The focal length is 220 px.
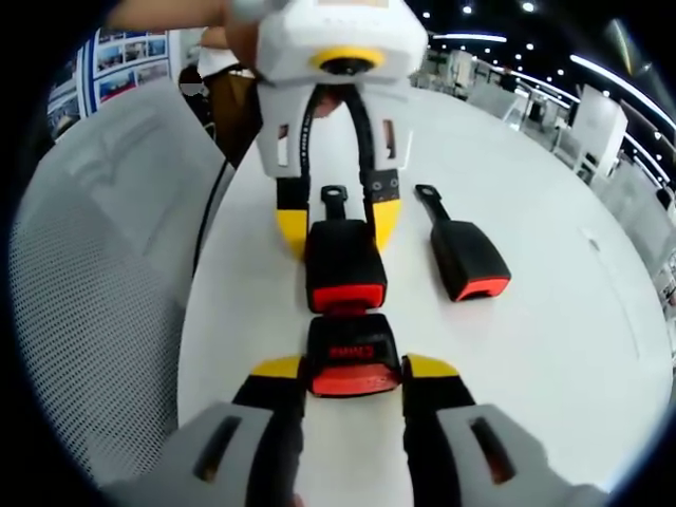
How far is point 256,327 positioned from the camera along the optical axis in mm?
138

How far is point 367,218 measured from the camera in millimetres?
163

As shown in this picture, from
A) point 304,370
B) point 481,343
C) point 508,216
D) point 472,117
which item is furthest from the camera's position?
point 472,117

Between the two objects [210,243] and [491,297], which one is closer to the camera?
[491,297]

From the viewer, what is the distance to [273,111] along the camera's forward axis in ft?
0.34

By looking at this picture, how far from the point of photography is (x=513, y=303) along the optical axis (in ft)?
0.50

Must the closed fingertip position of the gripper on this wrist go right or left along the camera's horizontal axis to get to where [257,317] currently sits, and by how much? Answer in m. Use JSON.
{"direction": "left", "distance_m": 0.066}

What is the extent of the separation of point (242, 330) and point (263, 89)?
152mm

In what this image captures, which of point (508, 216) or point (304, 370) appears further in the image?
point (508, 216)

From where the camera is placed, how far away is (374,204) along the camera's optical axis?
145 millimetres

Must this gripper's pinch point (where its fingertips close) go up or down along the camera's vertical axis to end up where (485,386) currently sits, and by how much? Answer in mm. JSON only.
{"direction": "down", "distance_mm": 25}

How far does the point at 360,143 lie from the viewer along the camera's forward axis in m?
0.13

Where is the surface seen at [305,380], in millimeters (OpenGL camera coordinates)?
(-19, -58, -93)

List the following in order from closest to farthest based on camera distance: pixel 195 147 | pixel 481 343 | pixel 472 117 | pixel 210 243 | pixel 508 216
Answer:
pixel 481 343 < pixel 210 243 < pixel 195 147 < pixel 508 216 < pixel 472 117

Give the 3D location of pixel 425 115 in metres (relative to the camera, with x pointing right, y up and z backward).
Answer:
(0.237, 0.428, -0.540)

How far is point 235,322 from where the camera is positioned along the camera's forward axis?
0.14 m

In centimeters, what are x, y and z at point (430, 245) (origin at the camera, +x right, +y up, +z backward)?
(7.6, 1.2, -19.1)

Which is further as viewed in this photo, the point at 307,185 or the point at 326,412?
the point at 307,185

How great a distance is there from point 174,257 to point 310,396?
0.577 feet

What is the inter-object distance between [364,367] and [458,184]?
0.27m

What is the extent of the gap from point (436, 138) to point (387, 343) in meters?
0.44

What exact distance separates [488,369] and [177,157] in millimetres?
351

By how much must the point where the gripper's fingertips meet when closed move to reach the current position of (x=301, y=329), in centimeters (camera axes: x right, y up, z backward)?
(-3.3, 1.5, -1.5)

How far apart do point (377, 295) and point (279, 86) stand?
0.13 metres

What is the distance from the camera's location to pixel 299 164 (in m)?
0.12

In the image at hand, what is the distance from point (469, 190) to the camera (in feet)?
0.86

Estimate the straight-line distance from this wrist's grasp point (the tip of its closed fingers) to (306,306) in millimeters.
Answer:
49
